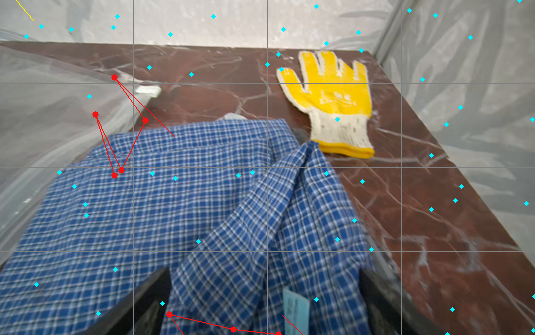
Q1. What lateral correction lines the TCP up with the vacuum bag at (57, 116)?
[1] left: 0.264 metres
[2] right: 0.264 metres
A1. [1] left: 0.264 metres

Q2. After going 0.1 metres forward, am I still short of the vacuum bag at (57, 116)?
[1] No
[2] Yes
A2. [2] Yes

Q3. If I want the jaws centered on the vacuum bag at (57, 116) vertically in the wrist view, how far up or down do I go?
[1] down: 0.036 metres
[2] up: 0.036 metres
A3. [2] up: 0.036 metres

